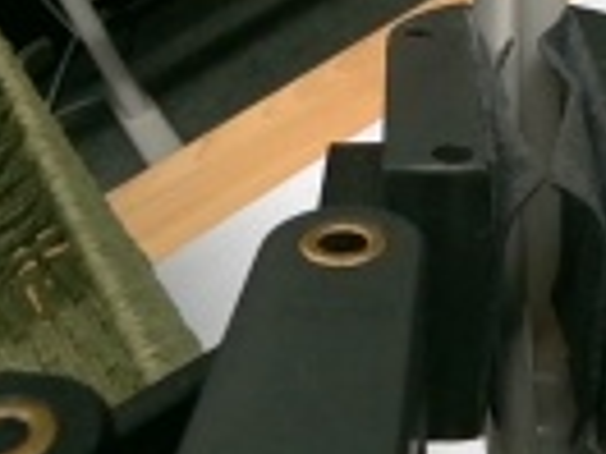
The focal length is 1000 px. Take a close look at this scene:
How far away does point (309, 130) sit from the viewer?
49.6 centimetres

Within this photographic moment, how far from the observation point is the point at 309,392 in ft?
0.208

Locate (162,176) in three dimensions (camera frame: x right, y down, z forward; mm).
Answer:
(-68, -26, 513)

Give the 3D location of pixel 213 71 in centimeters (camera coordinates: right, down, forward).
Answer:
(-15.5, -28.0, 180.2)

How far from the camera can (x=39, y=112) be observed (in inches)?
12.77

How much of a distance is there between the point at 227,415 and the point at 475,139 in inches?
1.34

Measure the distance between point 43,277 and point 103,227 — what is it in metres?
0.169

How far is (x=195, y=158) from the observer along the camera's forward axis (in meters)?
0.517

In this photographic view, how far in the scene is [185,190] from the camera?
1.626 ft

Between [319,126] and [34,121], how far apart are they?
8.01 inches

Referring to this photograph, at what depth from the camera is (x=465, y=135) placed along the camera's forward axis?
8.4 cm

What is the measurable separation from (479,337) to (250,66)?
67.50 inches

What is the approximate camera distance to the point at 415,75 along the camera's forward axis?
9.4 centimetres

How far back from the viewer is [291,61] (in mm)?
1731

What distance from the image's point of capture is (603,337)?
3.24 inches

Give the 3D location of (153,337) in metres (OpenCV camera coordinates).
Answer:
(-0.032, 0.024, 0.235)

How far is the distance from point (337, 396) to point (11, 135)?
0.376 m
